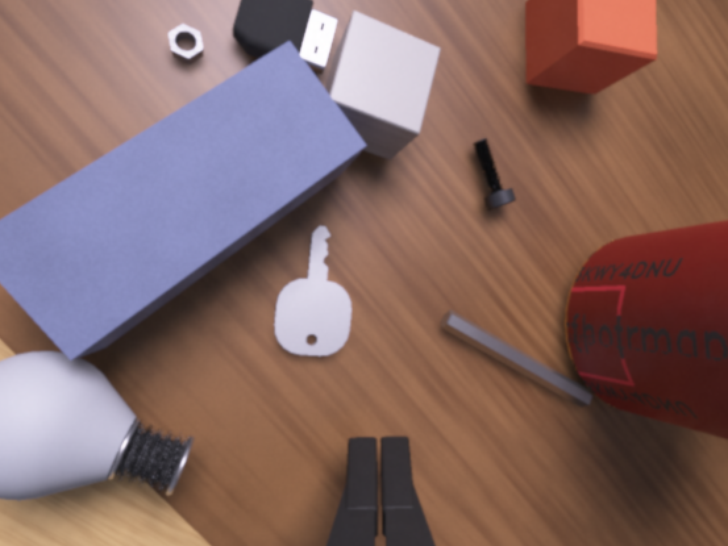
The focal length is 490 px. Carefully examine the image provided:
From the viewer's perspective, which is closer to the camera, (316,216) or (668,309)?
(668,309)

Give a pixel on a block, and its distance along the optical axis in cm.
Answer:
(170,203), 12.9 cm

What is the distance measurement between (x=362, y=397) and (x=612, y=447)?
0.111 metres

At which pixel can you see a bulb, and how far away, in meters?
[55, 430], 0.119 meters

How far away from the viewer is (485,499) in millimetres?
185

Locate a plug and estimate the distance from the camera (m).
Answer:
(282, 23), 0.165 m

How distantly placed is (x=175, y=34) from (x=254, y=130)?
5.4 centimetres

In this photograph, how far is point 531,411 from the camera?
19.2 centimetres

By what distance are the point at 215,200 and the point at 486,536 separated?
6.13 inches

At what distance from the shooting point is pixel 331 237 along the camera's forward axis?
175 mm

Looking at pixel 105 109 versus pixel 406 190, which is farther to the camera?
pixel 406 190

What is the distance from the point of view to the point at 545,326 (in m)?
0.196

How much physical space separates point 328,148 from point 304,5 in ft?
0.201

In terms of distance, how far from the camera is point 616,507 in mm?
200

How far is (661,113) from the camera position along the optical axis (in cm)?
21.8

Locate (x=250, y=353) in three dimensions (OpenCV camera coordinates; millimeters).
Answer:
(-38, 27, 166)

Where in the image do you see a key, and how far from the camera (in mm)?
(313, 307), 168 mm

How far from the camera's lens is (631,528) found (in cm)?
20.2

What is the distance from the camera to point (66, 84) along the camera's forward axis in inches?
6.14

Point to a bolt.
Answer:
[493,178]

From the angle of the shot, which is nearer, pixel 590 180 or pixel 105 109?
pixel 105 109

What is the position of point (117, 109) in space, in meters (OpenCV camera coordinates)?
(-0.078, -0.052, 0.159)

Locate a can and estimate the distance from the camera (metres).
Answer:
(698, 328), 0.137 metres
